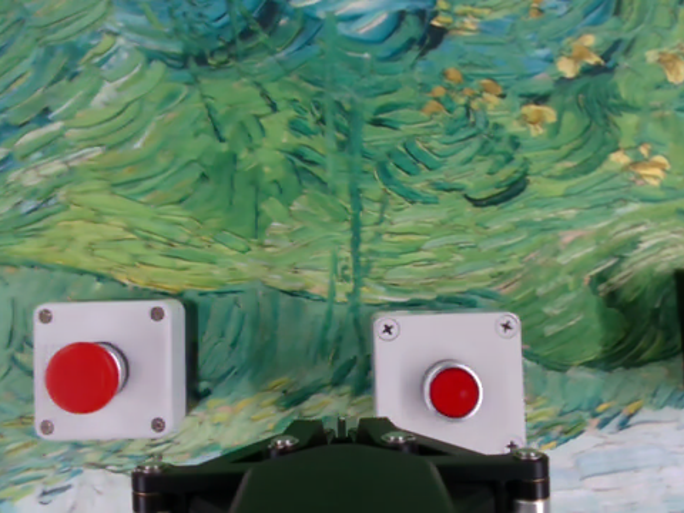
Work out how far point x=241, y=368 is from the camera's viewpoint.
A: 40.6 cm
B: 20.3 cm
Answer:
A
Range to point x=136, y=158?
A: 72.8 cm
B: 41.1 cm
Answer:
B
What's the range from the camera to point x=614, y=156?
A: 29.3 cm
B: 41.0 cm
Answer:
B
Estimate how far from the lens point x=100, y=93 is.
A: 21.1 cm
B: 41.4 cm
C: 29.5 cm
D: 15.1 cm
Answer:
B
